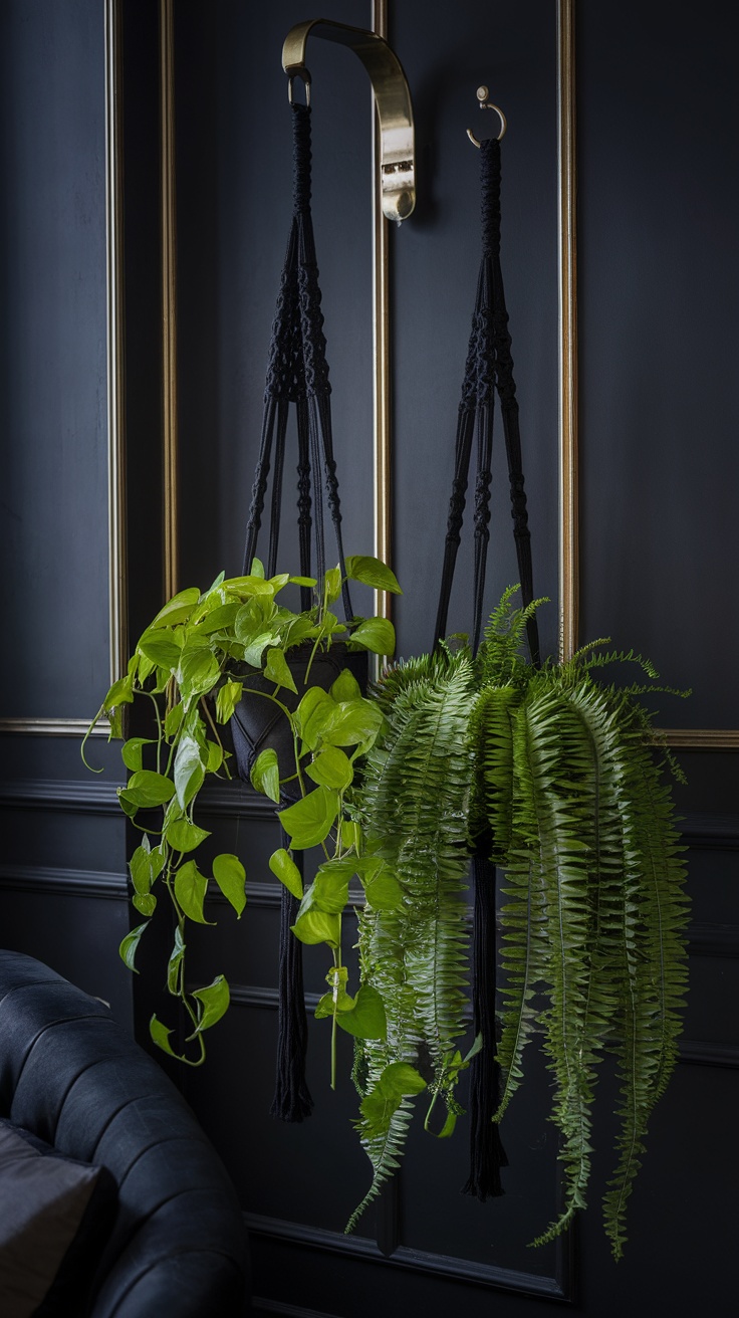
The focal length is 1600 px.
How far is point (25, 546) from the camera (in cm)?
206.2
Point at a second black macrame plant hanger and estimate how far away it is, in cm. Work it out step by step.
Pixel: (474, 419)
Endpoints: (482, 87), (482, 1194)
Size in the image = 1194 - 87 = 1107 px
Physical size ~ 119.2 cm
Depth = focal length * physical size / size in the image = 1600 * 119.2 / 1107 = 172.3 cm
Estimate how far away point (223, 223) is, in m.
2.040
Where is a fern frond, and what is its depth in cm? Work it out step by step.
Pixel: (423, 877)
Endpoints: (351, 1221), (435, 655)
Size in the image = sqrt((435 - 351)**2 + (1221 - 655)**2) = 572 px
Physical size ~ 51.8 cm
Depth = focal length * physical size / size in the image = 1600 * 51.8 / 572 = 144.9 cm
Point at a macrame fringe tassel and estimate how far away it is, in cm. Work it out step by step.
Pixel: (486, 1056)
Endpoints: (484, 856), (484, 1198)
Size in the image = 1198 - 856 = 342 px
Physical size ~ 32.7 cm
Depth = focal length * physical size / size in the image = 1600 * 32.7 / 342 = 153.0 cm
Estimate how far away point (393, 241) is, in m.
1.931
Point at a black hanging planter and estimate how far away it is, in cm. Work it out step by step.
Pixel: (317, 482)
Endpoints: (286, 1115), (302, 111)
Size in the image = sqrt((302 - 286)**2 + (1115 - 111)**2) = 1004 px
Physical size ~ 110.7 cm
Depth = focal length * physical size / size in the image = 1600 * 110.7 / 1004 = 176.4 cm
